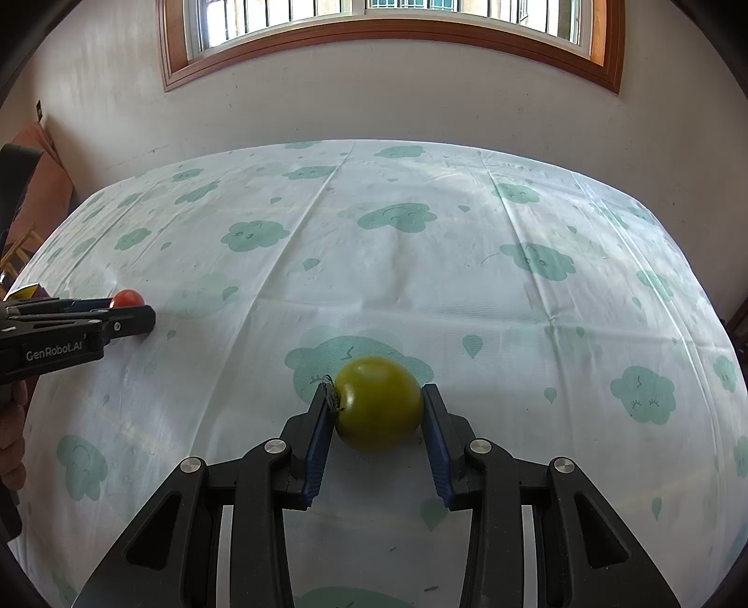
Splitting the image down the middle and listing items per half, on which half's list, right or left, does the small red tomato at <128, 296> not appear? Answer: right
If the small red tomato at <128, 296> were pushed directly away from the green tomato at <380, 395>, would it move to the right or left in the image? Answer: left
